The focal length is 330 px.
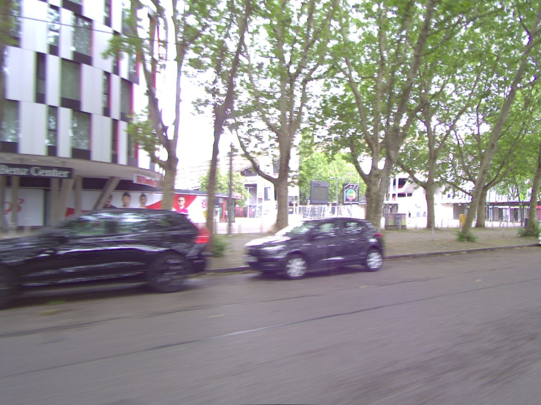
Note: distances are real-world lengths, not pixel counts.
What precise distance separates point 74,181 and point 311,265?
27.7 m

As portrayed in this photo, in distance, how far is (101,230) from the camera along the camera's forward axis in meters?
6.35

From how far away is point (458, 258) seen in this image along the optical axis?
11.3 metres

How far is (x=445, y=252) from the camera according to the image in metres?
13.2

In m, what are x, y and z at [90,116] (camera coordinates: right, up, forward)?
(-11.93, 5.46, 22.60)

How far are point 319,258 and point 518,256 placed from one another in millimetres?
8107

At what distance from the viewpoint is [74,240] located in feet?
19.7

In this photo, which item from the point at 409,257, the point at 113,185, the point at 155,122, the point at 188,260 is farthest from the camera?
the point at 113,185

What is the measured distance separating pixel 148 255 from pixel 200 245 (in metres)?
1.02

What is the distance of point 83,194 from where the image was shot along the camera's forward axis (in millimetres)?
31428

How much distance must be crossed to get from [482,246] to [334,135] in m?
12.5

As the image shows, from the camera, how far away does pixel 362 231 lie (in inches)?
360

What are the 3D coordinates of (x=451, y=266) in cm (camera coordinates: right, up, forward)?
(520, -176, 933)

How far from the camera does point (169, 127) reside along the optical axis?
17.4 metres

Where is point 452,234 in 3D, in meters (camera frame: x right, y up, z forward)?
(11.77, -1.96, 21.02)

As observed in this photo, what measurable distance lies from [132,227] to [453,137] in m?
40.7

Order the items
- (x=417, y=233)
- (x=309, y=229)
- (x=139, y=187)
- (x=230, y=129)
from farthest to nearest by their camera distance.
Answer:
(x=139, y=187), (x=417, y=233), (x=230, y=129), (x=309, y=229)

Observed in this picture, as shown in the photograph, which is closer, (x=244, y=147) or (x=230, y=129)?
(x=230, y=129)

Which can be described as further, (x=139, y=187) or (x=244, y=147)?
(x=139, y=187)

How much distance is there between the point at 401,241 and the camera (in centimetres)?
1566

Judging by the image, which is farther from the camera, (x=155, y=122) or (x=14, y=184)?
(x=14, y=184)

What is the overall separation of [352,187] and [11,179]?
120 feet

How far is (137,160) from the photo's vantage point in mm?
25835
